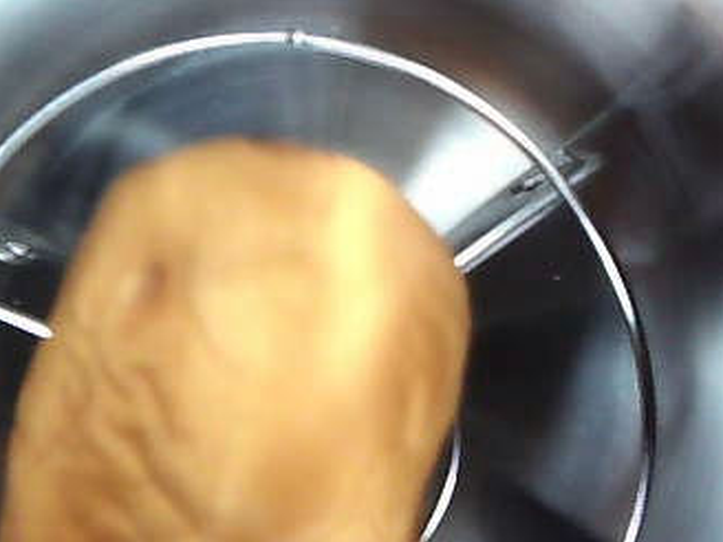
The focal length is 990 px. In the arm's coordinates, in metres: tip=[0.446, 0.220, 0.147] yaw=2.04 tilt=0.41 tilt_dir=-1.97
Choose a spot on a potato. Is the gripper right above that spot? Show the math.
Potato: pixel (239, 406)
Going straight down, the gripper lands at: (232, 514)
Offset right in the picture ≈ 0.007 m
Offset up in the picture ≈ 0.019 m
Picture right, in the arm's axes = (cos(yaw), sin(yaw)) = (cos(2.04), sin(2.04)) = (-0.452, 0.892)
Picture up, in the arm's axes = (-sin(yaw), cos(yaw)) = (-0.892, -0.452)
Move = offset right × picture right + offset up × picture up = 0.007 × (-0.452, 0.892) + 0.019 × (-0.892, -0.452) = (-0.020, -0.002) m
Target = tip + move = (0.446, 0.220) + (-0.020, -0.002) = (0.426, 0.218) m
Length of the move = √((-0.020)² + (-0.002)²) = 0.02010 m
Lined up (within 0.02 m)? 0.02010 ≥ 0.02, so no
